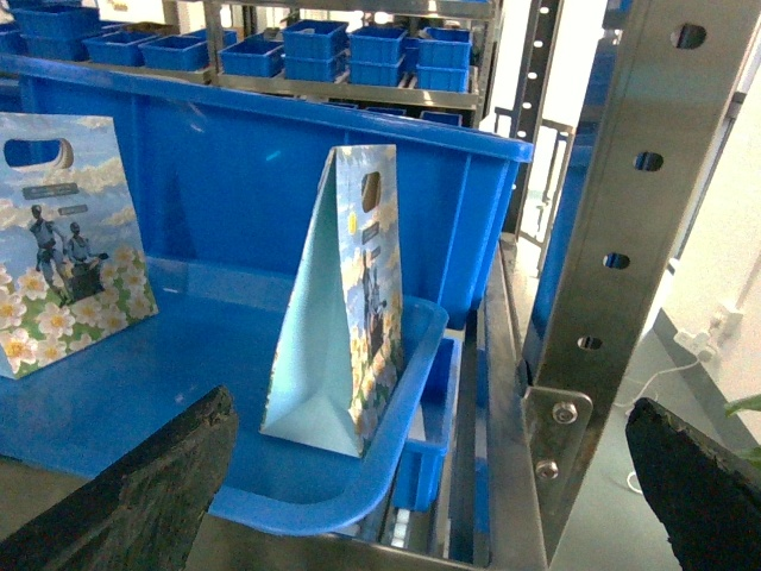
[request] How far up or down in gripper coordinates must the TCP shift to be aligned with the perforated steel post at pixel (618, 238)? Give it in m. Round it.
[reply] 0.02 m down
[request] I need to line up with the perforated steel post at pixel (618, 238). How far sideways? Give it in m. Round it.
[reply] 0.10 m to the right
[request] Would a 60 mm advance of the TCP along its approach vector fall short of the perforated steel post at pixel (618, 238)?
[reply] yes
